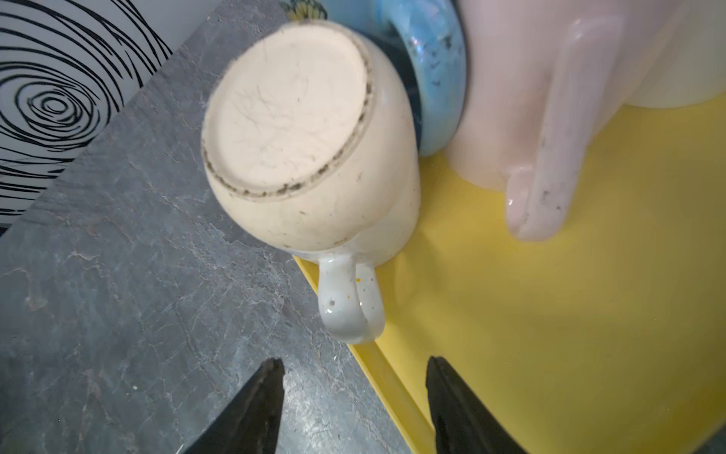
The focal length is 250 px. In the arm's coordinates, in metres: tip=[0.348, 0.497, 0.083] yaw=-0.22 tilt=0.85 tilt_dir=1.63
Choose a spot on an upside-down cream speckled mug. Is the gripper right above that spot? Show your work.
Upside-down cream speckled mug: at (306, 157)
Spot straight below the gripper: (381, 353)
Offset right in the image ≈ -0.003 m
Offset up in the image ≈ 0.062 m
Image right, in the arm's axes = (cos(yaw), sin(yaw)) = (cos(-0.22), sin(-0.22)) = (0.976, -0.218)
Image up, in the arm's axes = (-sin(yaw), cos(yaw)) = (0.218, 0.976)
Move = offset right * image right + offset up * image up = -0.003 * (0.976, -0.218) + 0.062 * (0.218, 0.976) = (0.011, 0.061) m
New position = tip + move = (0.348, 0.497) + (0.011, 0.061) = (0.359, 0.558) m
Distance to move = sqrt(0.011^2 + 0.061^2) = 0.062 m
Lined up (within 0.02 m)? 0.062 >= 0.02, so no
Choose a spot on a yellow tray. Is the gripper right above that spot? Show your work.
Yellow tray: at (550, 314)
Spot straight below the gripper: (381, 353)
Offset right in the image ≈ 0.088 m
Offset up in the image ≈ 0.020 m
Image right, in the arm's axes = (cos(yaw), sin(yaw)) = (cos(-0.22), sin(-0.22)) = (0.976, -0.218)
Image up, in the arm's axes = (-sin(yaw), cos(yaw)) = (0.218, 0.976)
Move = offset right * image right + offset up * image up = 0.088 * (0.976, -0.218) + 0.020 * (0.218, 0.976) = (0.090, 0.000) m
New position = tip + move = (0.348, 0.497) + (0.090, 0.000) = (0.438, 0.497) m
Distance to move = sqrt(0.090^2 + 0.000^2) = 0.090 m
Lined up (within 0.02 m)? 0.090 >= 0.02, so no
